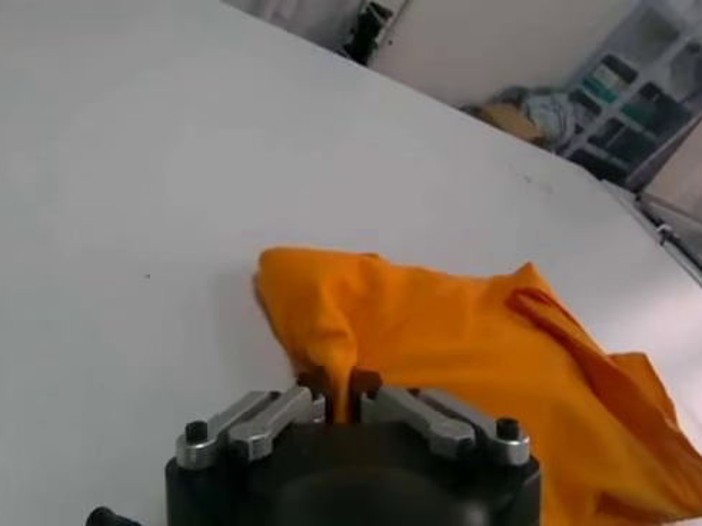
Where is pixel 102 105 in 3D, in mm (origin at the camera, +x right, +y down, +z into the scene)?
(-155, -98, 279)

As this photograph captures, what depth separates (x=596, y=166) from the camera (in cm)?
269.5

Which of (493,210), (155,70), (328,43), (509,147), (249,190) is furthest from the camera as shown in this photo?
(328,43)

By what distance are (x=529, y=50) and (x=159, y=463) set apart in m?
2.62

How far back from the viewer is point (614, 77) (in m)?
2.43

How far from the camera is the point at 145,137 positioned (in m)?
0.28

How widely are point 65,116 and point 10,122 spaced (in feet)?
0.10

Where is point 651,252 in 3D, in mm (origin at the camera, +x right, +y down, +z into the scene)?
(475, -17, 780)

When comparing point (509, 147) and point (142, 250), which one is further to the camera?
point (509, 147)

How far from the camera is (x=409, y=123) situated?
573mm

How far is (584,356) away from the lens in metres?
0.33

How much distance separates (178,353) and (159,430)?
35 mm

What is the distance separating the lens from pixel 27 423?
0.15 metres

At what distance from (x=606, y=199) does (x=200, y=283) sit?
2.788ft

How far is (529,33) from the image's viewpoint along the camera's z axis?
7.461 feet

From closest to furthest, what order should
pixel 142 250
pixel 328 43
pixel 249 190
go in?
pixel 142 250
pixel 249 190
pixel 328 43

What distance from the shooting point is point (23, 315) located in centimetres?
16.8

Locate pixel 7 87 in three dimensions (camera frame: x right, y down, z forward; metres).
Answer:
(-0.189, -0.097, 0.244)

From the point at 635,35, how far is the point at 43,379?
9.659 feet

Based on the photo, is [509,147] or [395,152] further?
[509,147]

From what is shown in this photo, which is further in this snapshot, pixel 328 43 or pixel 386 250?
pixel 328 43

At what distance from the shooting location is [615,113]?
2435mm

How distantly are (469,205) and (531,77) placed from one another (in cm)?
231.7
